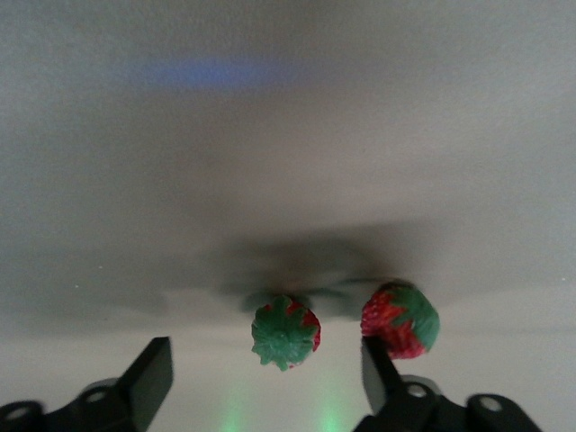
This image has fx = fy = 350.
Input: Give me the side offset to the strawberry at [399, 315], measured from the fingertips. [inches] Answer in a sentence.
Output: The TCP must translate sideways to align with the strawberry at [399, 315], by 2.2 inches right.
